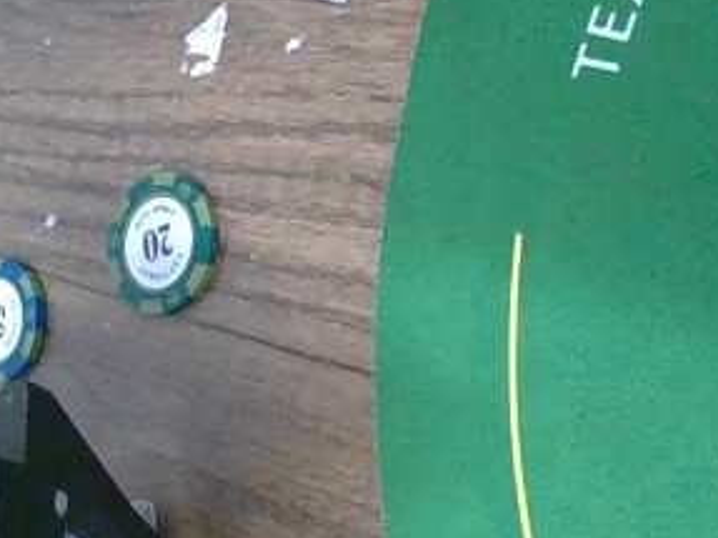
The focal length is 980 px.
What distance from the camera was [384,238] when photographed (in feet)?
0.783

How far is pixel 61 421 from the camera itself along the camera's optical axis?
21.4 cm

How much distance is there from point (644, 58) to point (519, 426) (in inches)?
3.29

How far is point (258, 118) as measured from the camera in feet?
0.877

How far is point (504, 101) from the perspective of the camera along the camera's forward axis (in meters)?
0.224

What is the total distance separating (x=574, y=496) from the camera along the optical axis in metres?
0.204

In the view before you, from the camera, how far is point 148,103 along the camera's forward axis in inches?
11.45

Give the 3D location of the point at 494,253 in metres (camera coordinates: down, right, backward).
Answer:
(-0.003, 0.031, -0.222)

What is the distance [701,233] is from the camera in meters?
0.196

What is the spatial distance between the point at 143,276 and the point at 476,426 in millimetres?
112

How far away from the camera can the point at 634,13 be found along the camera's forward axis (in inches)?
8.25

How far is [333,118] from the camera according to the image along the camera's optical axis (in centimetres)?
25.4

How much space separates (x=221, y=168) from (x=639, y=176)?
4.66 inches

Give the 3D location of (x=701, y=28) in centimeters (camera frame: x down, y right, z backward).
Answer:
(-5.0, 7.1, -20.1)

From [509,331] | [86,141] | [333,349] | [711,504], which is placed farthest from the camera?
[86,141]

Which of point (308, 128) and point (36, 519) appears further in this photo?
point (308, 128)

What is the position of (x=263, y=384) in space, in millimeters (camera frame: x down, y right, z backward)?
(30, -25, -257)

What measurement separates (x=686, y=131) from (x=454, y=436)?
8.4 centimetres

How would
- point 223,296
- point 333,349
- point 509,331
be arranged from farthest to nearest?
point 223,296, point 333,349, point 509,331

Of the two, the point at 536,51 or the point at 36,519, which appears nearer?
the point at 36,519

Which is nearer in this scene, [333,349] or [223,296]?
[333,349]

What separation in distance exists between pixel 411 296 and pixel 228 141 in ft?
0.245

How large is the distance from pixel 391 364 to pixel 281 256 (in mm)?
45
